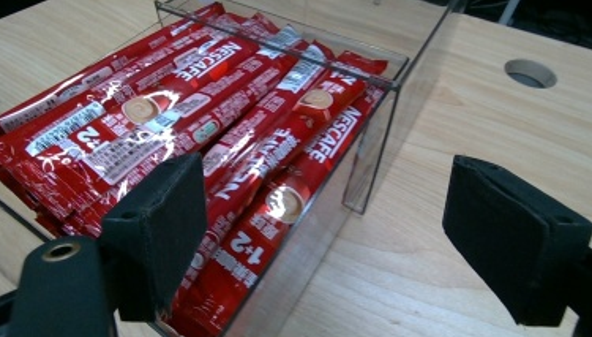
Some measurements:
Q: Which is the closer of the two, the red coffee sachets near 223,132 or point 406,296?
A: The red coffee sachets near 223,132
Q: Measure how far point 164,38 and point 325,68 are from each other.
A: About 9.7 cm
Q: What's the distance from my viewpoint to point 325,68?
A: About 17.6 cm
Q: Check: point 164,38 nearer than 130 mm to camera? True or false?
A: False
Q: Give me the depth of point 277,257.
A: About 12.2 cm
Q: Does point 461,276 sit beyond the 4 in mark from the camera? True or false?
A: True
